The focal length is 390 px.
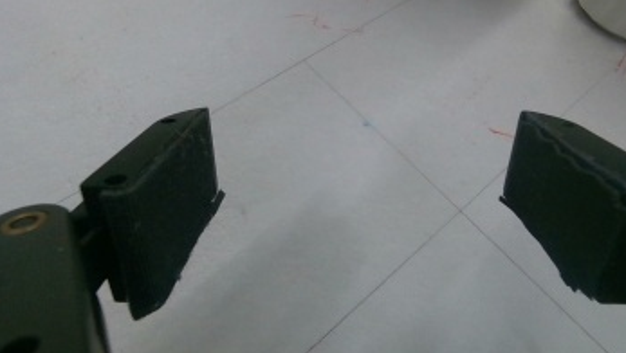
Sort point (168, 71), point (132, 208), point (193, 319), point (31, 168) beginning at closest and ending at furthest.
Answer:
point (132, 208)
point (193, 319)
point (31, 168)
point (168, 71)

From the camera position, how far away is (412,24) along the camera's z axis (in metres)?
0.185

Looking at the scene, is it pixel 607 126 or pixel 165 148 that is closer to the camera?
pixel 165 148

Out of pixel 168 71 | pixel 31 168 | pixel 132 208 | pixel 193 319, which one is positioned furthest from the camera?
pixel 168 71

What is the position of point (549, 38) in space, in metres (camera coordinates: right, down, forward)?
(0.116, -0.068, 0.183)

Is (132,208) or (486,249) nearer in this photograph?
(132,208)

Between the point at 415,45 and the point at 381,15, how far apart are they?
0.024 metres

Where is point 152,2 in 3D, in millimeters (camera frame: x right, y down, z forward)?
(-76, -82, 187)

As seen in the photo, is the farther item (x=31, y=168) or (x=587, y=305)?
(x=31, y=168)

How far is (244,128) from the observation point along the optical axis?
156 millimetres

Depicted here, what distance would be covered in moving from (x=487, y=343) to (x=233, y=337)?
7.9cm

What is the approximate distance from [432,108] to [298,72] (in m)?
0.059

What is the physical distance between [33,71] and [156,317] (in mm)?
118

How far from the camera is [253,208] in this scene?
140 mm

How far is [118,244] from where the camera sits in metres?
0.073

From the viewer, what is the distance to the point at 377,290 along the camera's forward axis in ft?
0.417

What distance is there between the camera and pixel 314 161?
150 millimetres

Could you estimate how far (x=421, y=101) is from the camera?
0.164 metres

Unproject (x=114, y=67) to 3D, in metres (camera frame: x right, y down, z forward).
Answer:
(-0.083, -0.046, 0.169)

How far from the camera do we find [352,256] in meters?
0.132

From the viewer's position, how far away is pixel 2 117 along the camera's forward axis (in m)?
0.156

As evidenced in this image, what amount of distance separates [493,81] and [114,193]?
0.159 m
